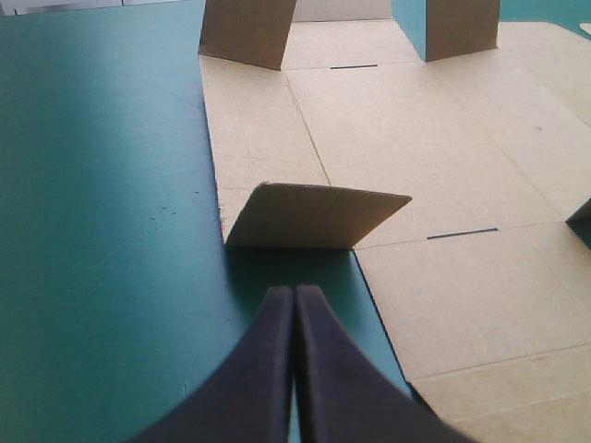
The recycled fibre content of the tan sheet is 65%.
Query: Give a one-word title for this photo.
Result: Cardboard
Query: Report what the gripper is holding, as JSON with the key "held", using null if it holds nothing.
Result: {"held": null}
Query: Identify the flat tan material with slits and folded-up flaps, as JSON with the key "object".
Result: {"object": "cardboard sheet"}
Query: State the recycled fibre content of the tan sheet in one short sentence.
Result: The tan sheet's recycled fibre content is 65%.
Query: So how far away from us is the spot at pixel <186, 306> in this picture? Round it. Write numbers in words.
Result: twenty-nine centimetres
